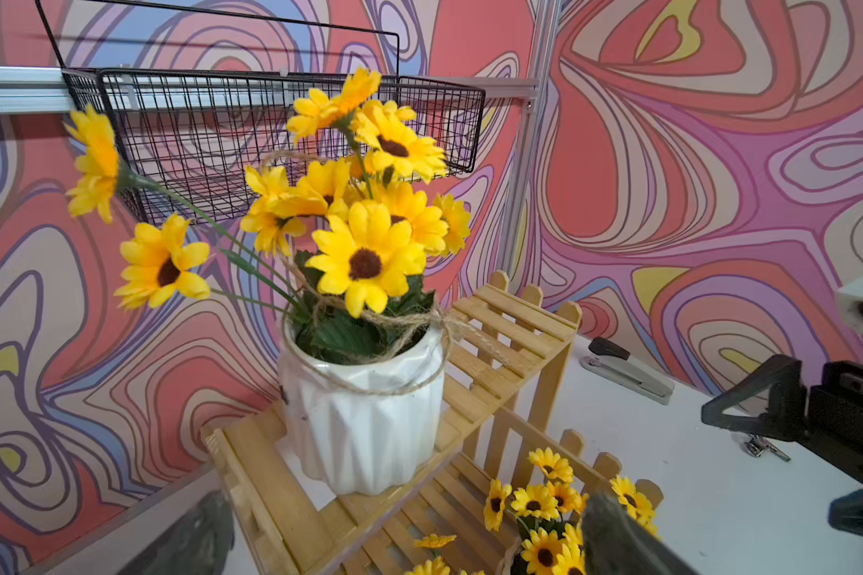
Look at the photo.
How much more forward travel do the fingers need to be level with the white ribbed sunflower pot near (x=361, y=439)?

~0.060m

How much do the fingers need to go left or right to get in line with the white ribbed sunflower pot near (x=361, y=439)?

left 0.018m

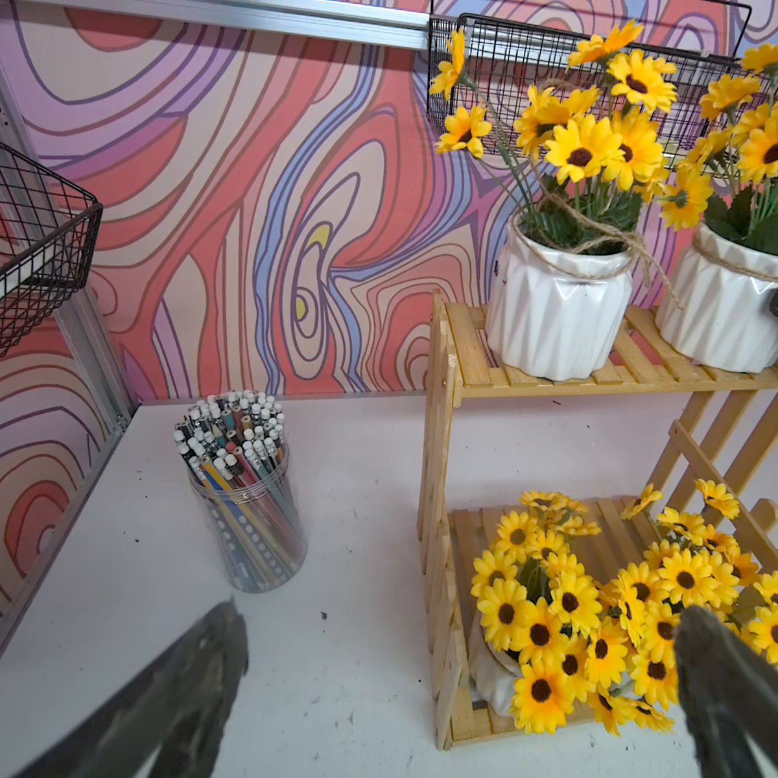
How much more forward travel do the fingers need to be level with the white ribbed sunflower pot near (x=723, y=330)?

~0.227m

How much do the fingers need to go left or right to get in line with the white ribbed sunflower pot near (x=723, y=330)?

right 0.193m

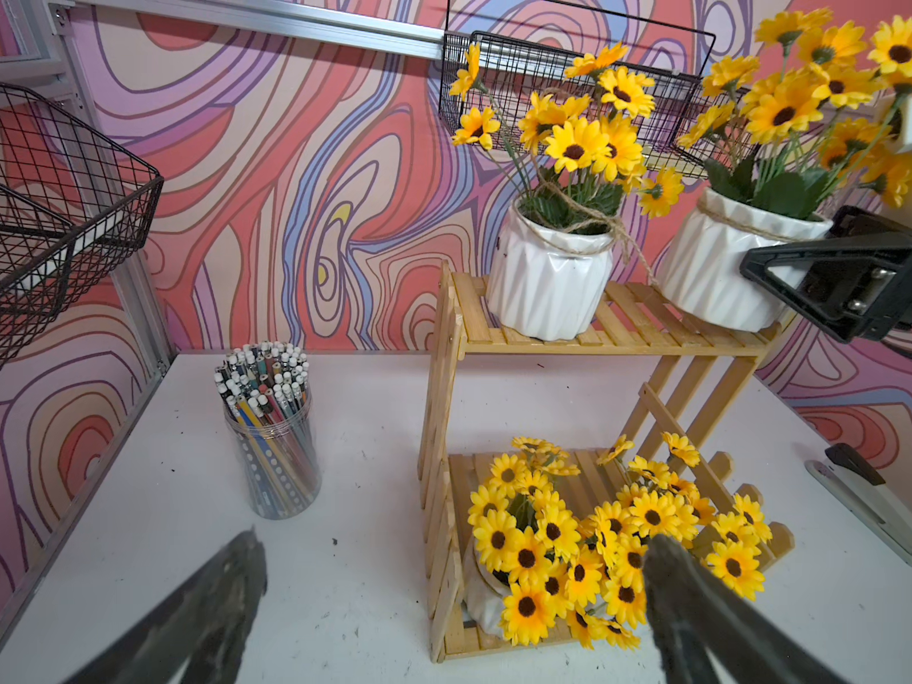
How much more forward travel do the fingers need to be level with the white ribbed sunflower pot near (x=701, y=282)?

~0.219m

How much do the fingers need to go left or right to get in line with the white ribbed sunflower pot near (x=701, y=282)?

right 0.197m

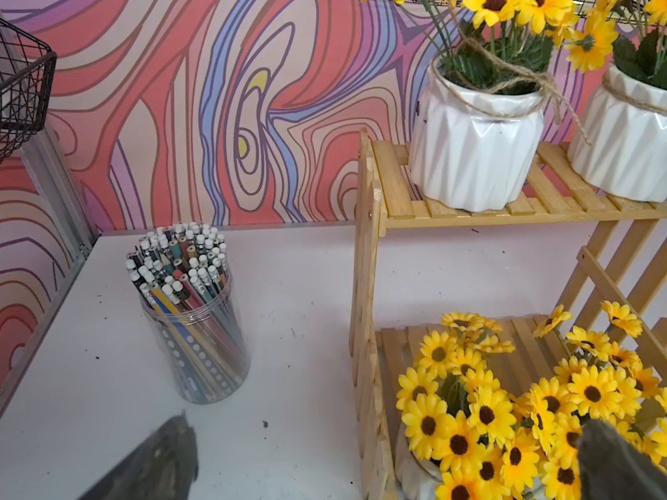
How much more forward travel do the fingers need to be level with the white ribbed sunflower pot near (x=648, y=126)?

~0.216m

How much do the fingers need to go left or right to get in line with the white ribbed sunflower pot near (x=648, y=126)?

right 0.195m

